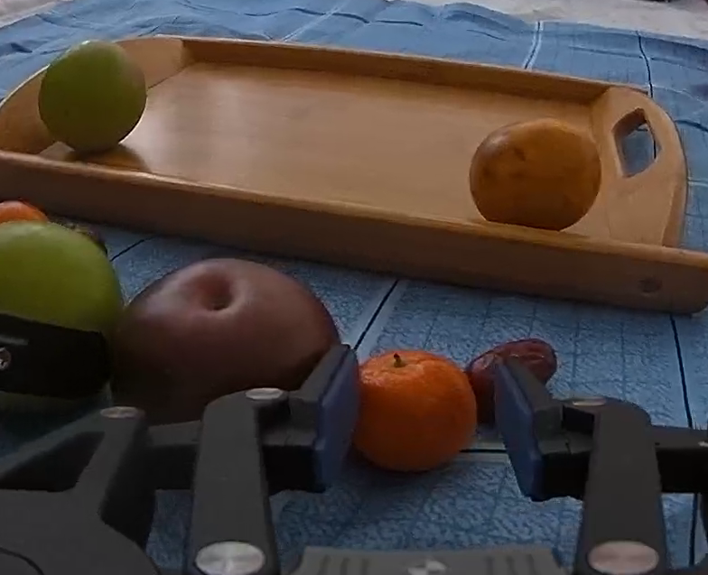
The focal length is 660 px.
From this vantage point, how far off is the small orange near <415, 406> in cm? 14.2 cm.
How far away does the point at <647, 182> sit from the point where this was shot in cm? 28.2 cm.
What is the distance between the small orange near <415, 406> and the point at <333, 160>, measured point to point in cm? 21.9 cm.
